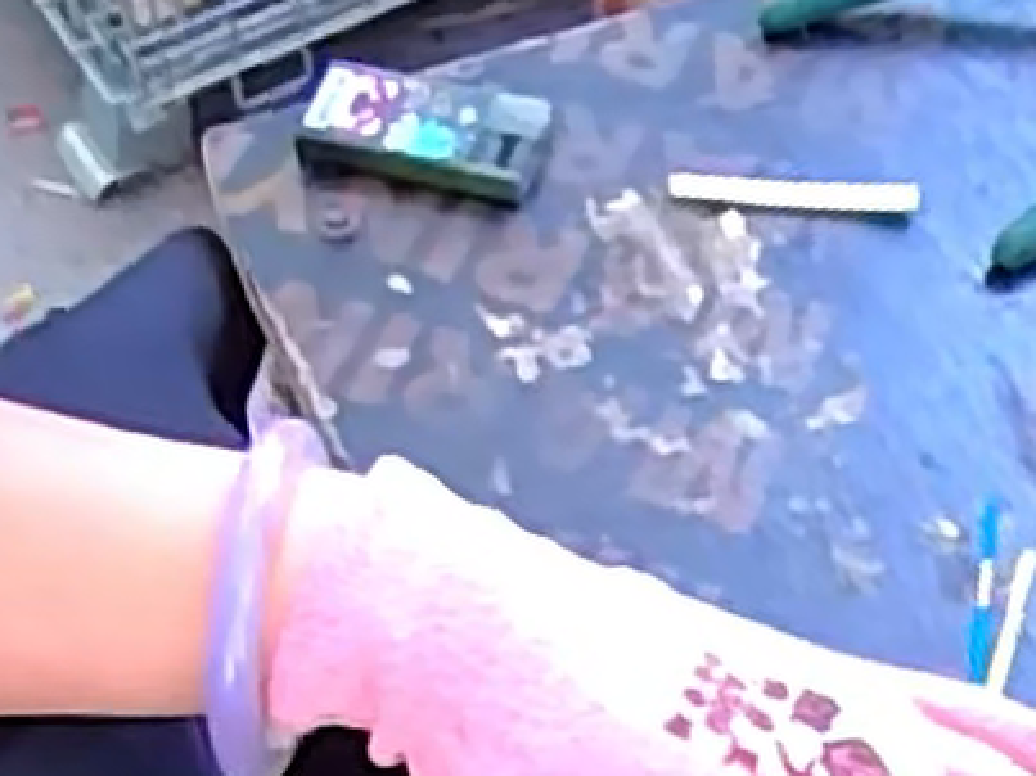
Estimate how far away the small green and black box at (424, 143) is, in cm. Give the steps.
Edges: (303, 110), (547, 156)
True size ≈ 7.1 cm
Size in pixels = √((547 − 303)² + (156 − 110)²) = 248 px
Focal length ≈ 1930 px
Distance from the camera = focal length × true size / size in pixels = 1930 × 7.1 / 248 = 55.3 cm
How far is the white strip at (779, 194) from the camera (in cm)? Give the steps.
Edges: (667, 188), (920, 200)
True size ≈ 7.1 cm
Size in pixels = √((920 − 667)² + (200 − 188)²) = 253 px
Distance from the camera = focal length × true size / size in pixels = 1930 × 7.1 / 253 = 54.2 cm
